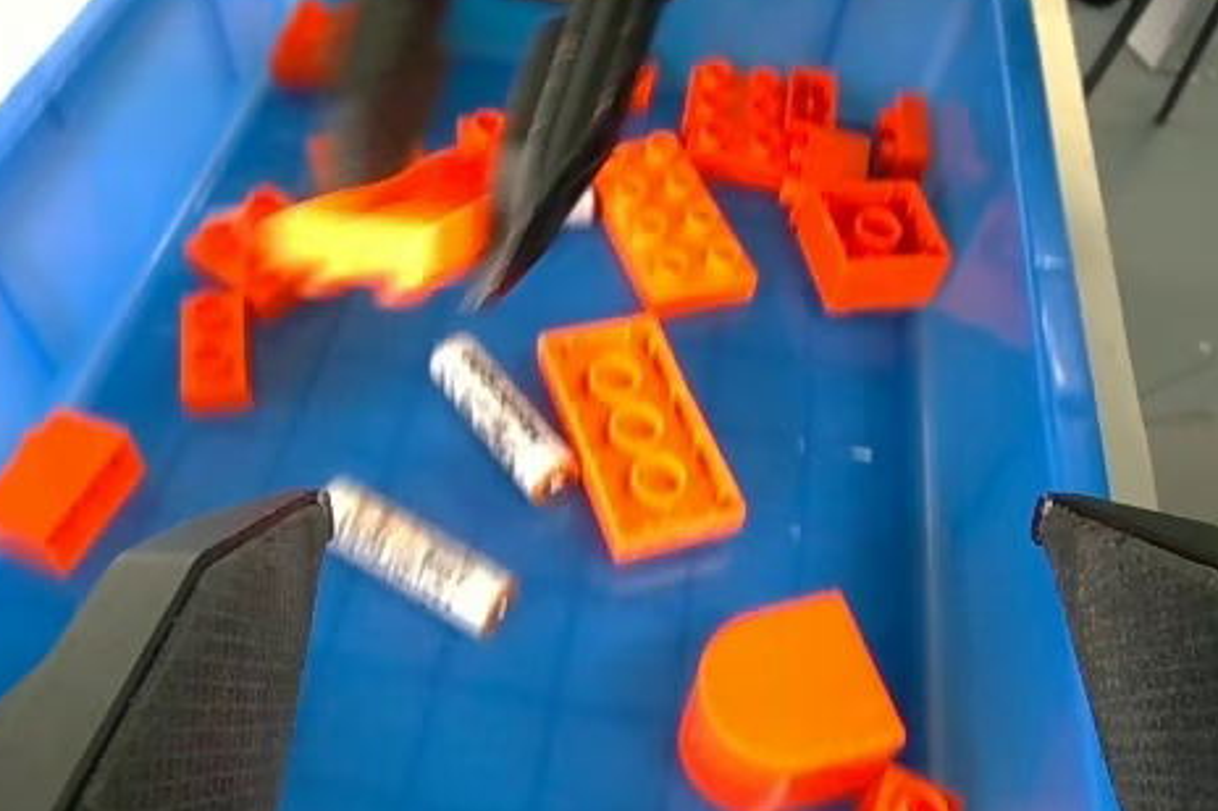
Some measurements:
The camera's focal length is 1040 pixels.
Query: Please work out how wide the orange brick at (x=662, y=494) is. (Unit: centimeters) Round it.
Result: roughly 3 centimeters
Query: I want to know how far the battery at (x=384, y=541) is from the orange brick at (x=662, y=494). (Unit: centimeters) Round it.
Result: roughly 6 centimeters
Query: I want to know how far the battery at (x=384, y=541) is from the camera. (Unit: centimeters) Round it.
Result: roughly 22 centimeters
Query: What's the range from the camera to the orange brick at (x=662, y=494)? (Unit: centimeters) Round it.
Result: roughly 23 centimeters
